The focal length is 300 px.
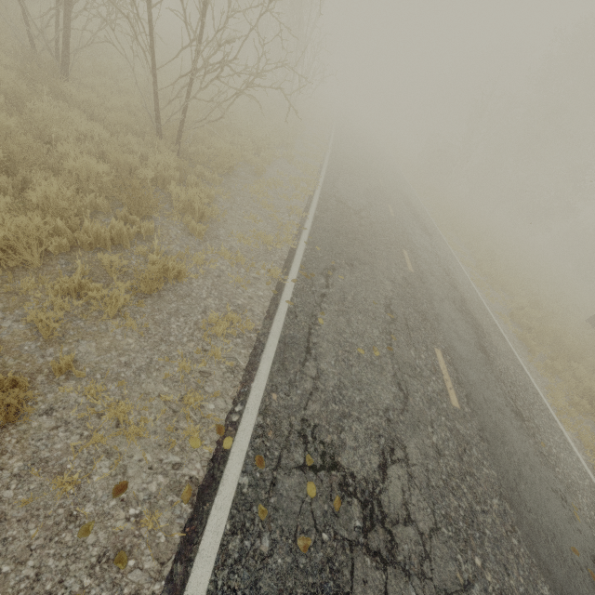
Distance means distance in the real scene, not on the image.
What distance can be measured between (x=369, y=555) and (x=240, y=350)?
2.82 metres

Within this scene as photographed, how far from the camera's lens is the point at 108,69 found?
9.55 metres

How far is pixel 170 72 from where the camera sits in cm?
1347

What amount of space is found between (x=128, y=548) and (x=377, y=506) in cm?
259

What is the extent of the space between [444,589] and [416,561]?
37 centimetres

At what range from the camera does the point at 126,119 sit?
7605 mm

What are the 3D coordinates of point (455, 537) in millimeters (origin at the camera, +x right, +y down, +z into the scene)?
(1919, 2927, 3623)

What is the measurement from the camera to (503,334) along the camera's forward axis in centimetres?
962

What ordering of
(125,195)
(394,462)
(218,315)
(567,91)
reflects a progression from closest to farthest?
(394,462) < (218,315) < (125,195) < (567,91)

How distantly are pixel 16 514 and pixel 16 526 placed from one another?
0.09m

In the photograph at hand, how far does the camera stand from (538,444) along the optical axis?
592 cm

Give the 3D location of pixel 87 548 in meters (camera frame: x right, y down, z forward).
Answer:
(-1.69, 2.03, 2.40)

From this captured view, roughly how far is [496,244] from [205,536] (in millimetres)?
23618

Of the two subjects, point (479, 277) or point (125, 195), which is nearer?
point (125, 195)

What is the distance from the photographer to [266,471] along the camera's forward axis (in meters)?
3.27

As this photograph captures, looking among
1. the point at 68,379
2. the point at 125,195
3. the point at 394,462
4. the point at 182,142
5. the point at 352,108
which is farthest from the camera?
the point at 352,108

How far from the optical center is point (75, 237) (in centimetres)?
463

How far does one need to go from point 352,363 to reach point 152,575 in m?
3.60

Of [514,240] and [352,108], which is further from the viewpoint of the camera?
[352,108]

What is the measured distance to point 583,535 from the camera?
470 centimetres

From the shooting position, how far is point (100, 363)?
347 cm

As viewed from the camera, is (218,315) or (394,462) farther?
(218,315)
